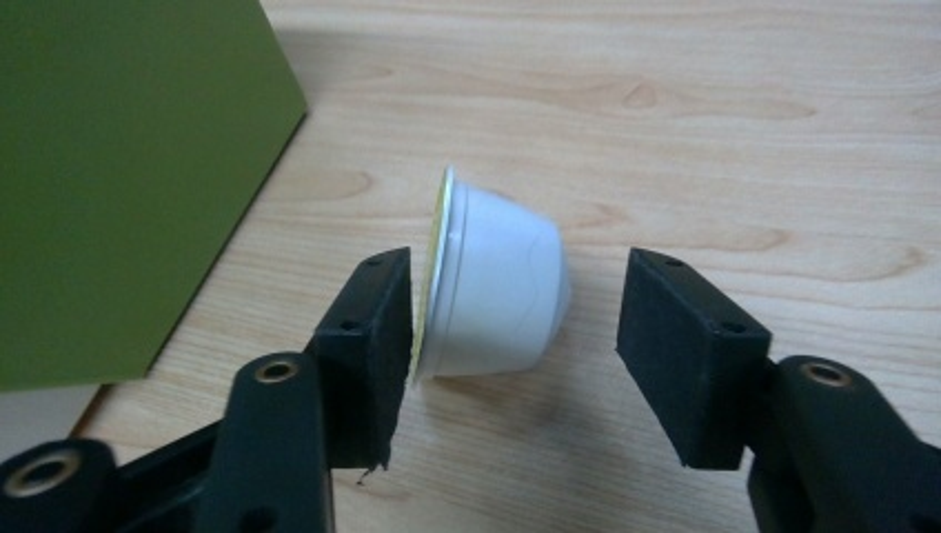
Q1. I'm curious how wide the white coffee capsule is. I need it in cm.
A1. Edge to edge, the white coffee capsule spans 2.8 centimeters.

